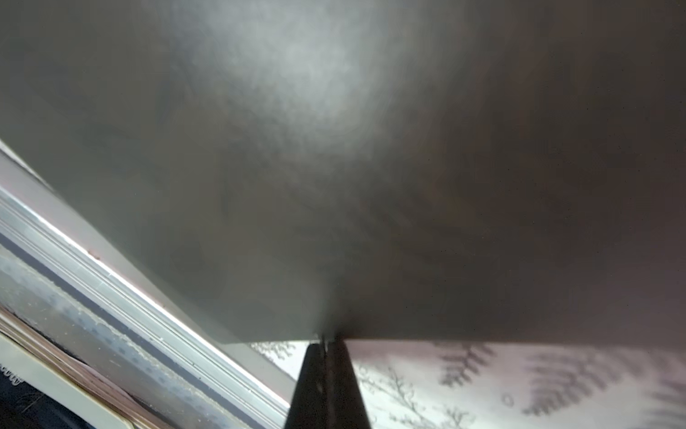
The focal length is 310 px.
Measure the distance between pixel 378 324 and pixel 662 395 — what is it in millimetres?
60

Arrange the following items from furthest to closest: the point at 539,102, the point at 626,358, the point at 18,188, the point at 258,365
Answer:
the point at 258,365 → the point at 18,188 → the point at 626,358 → the point at 539,102

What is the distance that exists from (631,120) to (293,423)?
0.076m

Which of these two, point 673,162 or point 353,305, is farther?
point 353,305

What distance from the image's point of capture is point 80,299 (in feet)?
0.433

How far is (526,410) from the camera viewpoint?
9.1 centimetres

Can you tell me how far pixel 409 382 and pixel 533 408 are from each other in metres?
0.033

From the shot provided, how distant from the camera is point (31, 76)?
0.055 m

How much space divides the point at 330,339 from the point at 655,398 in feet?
0.248

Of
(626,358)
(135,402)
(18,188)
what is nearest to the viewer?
(626,358)

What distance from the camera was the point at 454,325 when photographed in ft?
0.251

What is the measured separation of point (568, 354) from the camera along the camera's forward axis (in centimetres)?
7.1

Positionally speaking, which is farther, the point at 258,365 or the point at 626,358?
the point at 258,365

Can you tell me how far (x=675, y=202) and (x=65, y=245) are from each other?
15.6 cm

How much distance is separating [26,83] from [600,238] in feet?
0.356

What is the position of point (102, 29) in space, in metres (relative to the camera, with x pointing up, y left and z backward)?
(0.028, 0.039, -0.046)

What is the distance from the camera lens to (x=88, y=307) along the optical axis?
0.135 metres

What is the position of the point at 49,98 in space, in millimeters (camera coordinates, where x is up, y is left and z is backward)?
(22, 60, -58)

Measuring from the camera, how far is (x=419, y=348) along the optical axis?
87 mm

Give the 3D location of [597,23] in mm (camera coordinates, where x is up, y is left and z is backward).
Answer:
(20, -28, -34)

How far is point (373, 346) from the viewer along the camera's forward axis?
0.094 m

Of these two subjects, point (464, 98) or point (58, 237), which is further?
point (58, 237)

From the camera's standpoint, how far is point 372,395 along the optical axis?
11.7 cm
